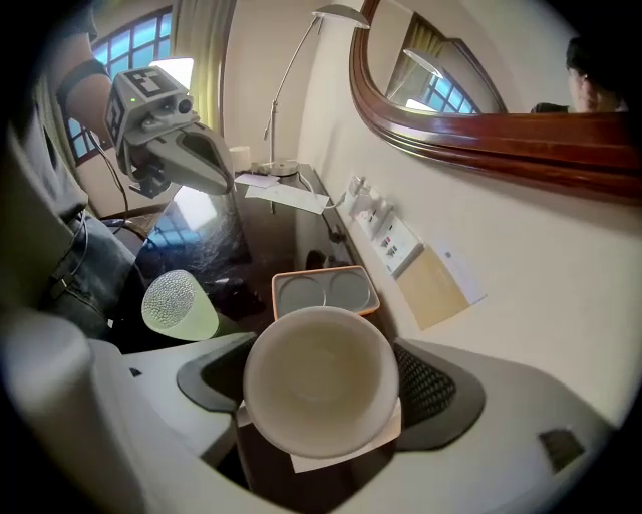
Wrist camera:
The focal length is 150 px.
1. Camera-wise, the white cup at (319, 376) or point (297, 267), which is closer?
white cup at (319, 376)
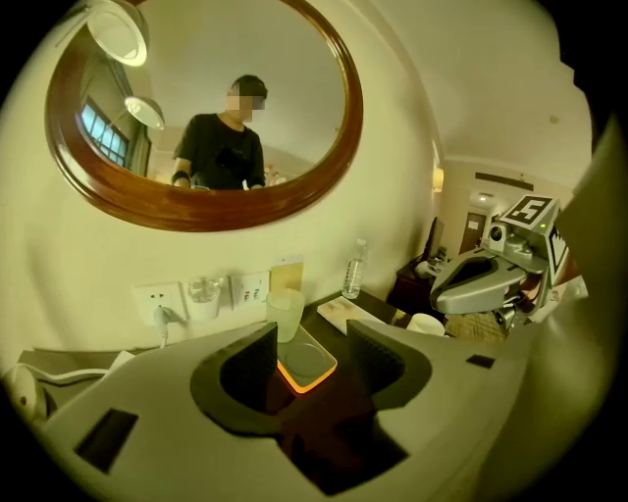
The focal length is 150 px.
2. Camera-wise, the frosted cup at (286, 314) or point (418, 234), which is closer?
frosted cup at (286, 314)
